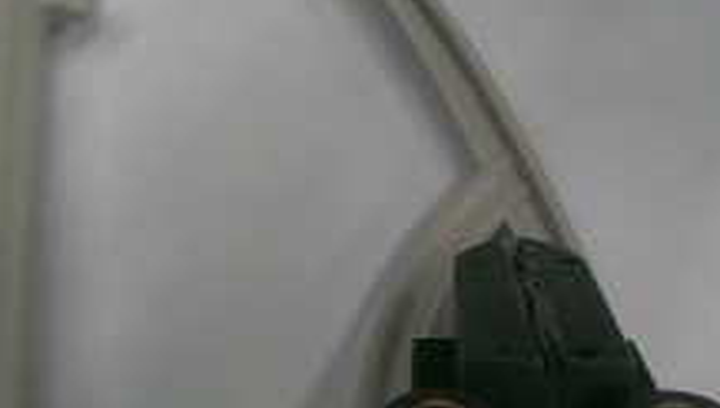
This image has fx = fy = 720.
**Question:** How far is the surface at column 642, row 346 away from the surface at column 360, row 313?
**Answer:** ~5.2 cm.

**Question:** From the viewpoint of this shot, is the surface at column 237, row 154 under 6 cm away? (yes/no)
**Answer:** No.

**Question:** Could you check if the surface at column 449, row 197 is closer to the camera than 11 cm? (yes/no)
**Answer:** No.

